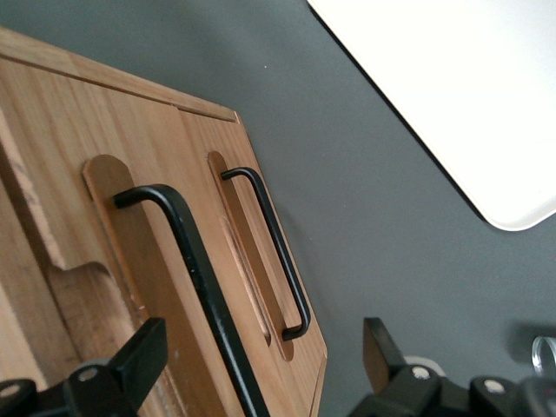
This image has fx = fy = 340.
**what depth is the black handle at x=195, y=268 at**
161 mm

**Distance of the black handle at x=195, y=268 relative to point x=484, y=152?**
352 mm

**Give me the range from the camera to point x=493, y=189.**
374 mm

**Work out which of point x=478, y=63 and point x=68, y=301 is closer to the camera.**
point x=68, y=301

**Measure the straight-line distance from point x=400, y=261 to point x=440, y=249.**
49 mm

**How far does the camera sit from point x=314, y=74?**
398 mm

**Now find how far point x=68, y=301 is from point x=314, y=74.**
354 mm

